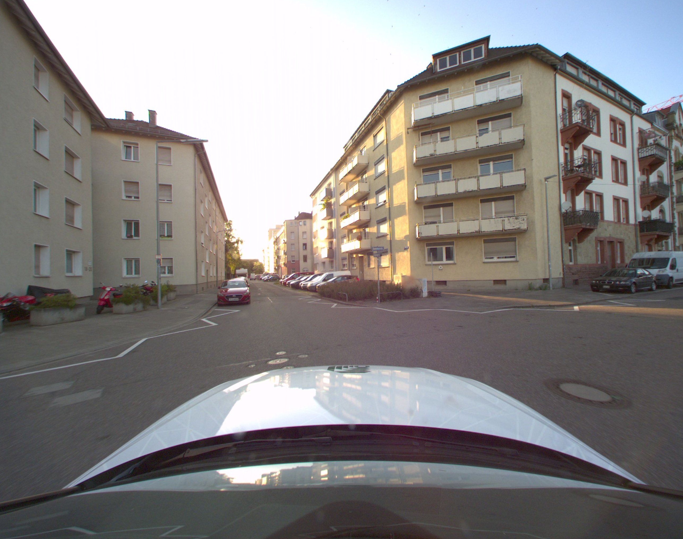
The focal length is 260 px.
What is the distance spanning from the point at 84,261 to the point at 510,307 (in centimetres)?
2293

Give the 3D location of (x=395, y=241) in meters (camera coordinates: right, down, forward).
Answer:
(4.54, -2.34, 21.61)

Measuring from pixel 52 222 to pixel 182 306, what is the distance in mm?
7113

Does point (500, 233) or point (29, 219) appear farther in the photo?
point (500, 233)

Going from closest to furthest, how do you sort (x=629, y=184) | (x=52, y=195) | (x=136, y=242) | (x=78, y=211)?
(x=52, y=195) < (x=78, y=211) < (x=136, y=242) < (x=629, y=184)

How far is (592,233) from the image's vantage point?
19.8 m

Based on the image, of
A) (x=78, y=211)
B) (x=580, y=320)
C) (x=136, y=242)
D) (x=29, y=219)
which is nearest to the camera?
(x=580, y=320)

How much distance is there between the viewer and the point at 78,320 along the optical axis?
9.82 m

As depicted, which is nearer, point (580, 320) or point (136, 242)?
point (580, 320)

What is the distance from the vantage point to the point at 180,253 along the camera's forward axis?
2220 cm

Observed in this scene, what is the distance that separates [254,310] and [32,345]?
6.38m

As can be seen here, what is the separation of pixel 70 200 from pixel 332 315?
1652 centimetres

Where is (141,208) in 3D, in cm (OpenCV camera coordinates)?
(-1635, -493, 2130)

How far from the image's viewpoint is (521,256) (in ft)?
55.8

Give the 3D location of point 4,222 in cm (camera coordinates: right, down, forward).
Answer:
(-1271, -176, 991)

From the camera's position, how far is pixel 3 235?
32.3 ft

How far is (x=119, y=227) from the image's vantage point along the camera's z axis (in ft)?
68.2

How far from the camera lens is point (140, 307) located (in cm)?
1211

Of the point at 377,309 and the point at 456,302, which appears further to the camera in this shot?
the point at 456,302

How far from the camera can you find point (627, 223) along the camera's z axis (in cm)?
2258

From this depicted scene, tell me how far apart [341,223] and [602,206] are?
76.6 ft

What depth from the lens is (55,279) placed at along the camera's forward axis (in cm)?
1291

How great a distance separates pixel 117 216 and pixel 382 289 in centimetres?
2172
